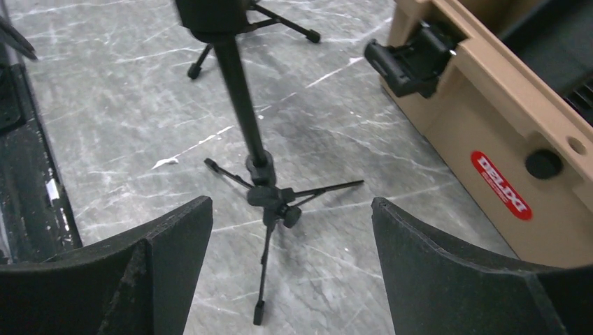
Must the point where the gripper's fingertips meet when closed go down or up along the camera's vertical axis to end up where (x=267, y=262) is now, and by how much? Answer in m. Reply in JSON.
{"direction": "down", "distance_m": 0.087}

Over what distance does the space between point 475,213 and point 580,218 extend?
125 millimetres

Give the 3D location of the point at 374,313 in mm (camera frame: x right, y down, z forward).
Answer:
(75, 151, 311)

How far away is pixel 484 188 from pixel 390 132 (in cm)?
12.8

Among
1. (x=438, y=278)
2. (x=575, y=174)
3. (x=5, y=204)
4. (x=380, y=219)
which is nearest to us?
(x=438, y=278)

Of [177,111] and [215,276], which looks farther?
[177,111]

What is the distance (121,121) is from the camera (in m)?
0.410

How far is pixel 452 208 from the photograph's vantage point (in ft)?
1.156

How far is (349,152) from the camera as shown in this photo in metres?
0.384

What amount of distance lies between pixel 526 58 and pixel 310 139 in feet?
0.848

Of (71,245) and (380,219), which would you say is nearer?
(380,219)

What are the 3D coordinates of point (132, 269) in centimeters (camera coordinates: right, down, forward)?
(-4.5, 2.8, 8.1)

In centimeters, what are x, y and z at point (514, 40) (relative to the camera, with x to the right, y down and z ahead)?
(22.3, -13.2, 31.5)

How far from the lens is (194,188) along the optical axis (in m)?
0.369

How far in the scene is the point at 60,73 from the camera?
17.55 inches

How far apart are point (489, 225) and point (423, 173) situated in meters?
0.092

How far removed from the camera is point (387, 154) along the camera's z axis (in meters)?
0.382

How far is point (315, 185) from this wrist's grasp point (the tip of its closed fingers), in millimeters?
219

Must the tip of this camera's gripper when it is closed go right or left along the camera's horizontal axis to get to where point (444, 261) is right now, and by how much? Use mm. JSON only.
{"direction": "right", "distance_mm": 40}

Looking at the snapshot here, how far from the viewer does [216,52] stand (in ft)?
0.354

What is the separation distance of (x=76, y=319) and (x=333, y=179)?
1.050 ft

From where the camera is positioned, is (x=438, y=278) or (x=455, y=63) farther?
(x=455, y=63)

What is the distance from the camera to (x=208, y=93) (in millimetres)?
425

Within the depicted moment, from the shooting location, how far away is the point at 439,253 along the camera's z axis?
0.254 ft

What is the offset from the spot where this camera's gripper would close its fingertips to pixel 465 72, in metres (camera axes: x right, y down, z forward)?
(0.134, -0.092, 0.087)

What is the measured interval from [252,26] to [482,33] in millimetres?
333

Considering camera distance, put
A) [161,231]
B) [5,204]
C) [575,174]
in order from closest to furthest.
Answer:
[161,231] → [575,174] → [5,204]
